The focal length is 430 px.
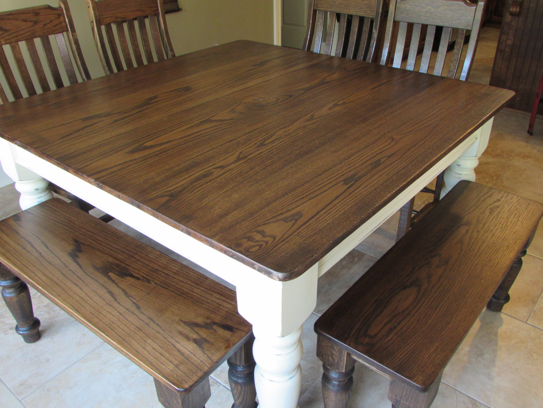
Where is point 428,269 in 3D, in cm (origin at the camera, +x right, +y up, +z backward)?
(42, -17, -115)

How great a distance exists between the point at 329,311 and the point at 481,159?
215 centimetres

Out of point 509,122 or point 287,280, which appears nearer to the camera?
point 287,280

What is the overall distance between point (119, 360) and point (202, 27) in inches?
103

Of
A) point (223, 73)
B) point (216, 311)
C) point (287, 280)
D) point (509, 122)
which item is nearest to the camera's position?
point (287, 280)

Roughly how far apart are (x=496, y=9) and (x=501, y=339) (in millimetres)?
5909

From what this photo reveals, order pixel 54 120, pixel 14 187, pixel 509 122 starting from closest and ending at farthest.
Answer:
pixel 54 120 < pixel 14 187 < pixel 509 122

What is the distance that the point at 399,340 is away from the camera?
949 millimetres

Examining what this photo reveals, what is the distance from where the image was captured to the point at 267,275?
73 centimetres

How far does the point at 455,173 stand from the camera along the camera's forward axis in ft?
5.23

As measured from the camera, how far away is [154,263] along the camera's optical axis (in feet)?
3.88

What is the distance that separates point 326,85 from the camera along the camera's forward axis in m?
1.53

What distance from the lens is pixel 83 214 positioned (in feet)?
4.67

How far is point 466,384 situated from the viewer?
54.9 inches

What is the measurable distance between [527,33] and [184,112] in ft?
9.36

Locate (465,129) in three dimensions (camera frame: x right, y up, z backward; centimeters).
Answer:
(53, 20, -119)

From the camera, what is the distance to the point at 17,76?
8.14 ft

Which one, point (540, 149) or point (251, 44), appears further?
point (540, 149)

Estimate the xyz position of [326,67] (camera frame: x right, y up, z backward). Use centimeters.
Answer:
(22, 54, -172)

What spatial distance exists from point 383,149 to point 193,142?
1.62 feet

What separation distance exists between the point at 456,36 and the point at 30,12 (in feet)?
17.2

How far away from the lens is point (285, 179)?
0.97 metres

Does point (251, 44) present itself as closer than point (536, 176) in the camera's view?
Yes
